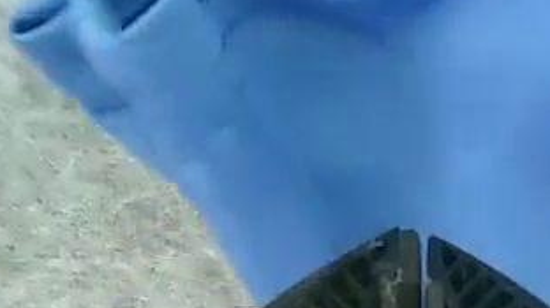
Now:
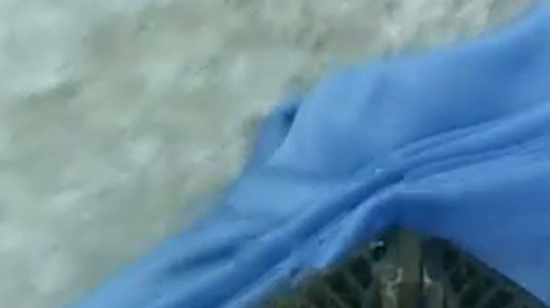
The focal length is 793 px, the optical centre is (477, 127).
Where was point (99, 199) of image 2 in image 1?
out of view
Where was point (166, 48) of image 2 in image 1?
out of view
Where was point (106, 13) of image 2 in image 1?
out of view
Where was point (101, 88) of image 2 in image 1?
out of view
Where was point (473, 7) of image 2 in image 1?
out of view
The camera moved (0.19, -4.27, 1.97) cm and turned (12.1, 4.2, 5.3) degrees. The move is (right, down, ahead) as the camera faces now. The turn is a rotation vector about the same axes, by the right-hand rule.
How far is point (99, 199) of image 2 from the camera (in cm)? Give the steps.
Same point in image 1: out of view, so can't triangulate
Depth by eye ~ 13.4 cm
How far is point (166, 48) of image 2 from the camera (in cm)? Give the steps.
Same point in image 1: out of view, so can't triangulate
Depth by eye ~ 12.8 cm
